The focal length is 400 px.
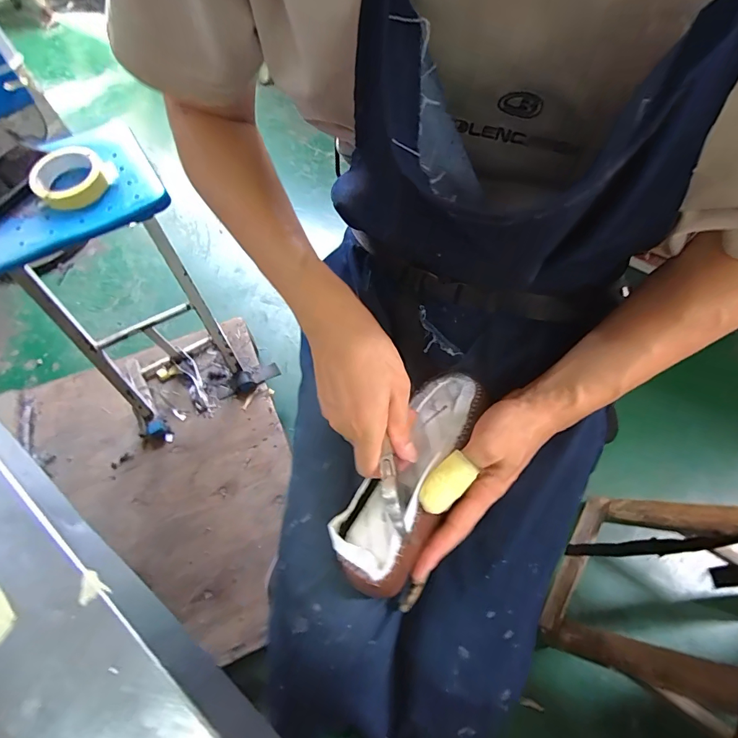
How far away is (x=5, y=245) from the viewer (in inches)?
20.81

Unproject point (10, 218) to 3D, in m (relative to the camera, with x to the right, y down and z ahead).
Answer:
(-0.494, -0.207, 0.547)

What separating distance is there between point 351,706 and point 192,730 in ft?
0.564

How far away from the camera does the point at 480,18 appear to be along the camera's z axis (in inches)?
7.94

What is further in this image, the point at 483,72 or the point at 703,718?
the point at 703,718

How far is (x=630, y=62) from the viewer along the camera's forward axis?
0.202 metres

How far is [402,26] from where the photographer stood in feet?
0.603

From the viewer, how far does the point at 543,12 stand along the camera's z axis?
192mm

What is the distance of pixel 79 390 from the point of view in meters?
0.998

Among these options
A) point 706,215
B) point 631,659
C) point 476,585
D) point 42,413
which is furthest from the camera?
point 42,413

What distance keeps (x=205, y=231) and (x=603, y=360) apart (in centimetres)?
143.4

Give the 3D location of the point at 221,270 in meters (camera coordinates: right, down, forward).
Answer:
(-0.497, -0.330, 1.335)

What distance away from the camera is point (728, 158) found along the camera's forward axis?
0.790 ft

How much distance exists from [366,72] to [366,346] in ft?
0.590

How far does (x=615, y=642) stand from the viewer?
2.149ft

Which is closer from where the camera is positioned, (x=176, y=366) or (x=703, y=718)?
(x=703, y=718)

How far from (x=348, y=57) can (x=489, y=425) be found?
0.913 feet

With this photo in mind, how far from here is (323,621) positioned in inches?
13.48

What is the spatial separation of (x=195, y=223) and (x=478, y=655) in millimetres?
1516

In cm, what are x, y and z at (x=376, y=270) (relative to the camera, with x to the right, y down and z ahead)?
(0.8, -10.3, 41.8)

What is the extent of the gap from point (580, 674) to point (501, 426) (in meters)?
0.836

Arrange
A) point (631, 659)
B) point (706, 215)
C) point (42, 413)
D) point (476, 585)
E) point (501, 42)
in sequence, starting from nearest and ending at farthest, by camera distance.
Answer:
1. point (501, 42)
2. point (706, 215)
3. point (476, 585)
4. point (631, 659)
5. point (42, 413)

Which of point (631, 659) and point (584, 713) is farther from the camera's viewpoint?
point (584, 713)
